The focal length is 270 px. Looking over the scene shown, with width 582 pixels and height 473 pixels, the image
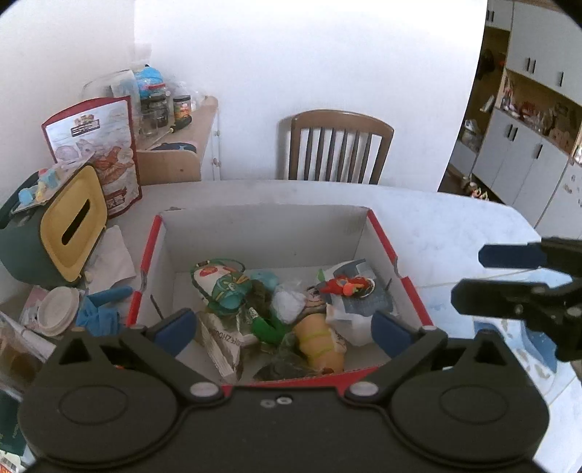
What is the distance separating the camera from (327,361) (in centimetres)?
25.5

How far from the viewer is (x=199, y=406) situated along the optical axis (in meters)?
0.05

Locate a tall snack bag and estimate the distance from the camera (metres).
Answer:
(96, 146), 0.355 metres

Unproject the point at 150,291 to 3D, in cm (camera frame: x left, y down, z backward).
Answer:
(13.6, 4.3, -24.7)

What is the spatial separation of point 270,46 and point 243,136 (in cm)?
41.1

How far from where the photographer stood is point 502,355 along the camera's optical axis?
0.06m

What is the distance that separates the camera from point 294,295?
12.21 inches

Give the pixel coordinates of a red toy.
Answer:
(344, 286)

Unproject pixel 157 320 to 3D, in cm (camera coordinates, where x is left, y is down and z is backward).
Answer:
(13.9, 7.8, -26.4)

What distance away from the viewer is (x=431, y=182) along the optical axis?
54.21 inches

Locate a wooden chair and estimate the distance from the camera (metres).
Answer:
(335, 149), 1.110 metres

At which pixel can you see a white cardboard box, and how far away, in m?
(383, 237), 0.304 m

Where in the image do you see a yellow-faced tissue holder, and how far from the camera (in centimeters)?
(73, 233), 30.5 centimeters

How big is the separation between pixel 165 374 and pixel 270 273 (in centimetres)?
29.2

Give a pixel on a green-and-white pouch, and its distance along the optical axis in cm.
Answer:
(222, 287), 26.1 cm

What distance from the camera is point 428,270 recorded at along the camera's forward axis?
0.41m

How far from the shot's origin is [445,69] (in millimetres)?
915

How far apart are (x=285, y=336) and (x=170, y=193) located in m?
0.39

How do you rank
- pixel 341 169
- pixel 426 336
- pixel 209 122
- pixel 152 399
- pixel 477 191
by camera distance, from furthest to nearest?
1. pixel 477 191
2. pixel 341 169
3. pixel 209 122
4. pixel 426 336
5. pixel 152 399

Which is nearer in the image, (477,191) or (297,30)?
(297,30)

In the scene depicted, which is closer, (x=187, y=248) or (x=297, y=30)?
(x=187, y=248)

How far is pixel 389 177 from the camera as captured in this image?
1320mm

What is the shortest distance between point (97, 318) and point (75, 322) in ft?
0.15
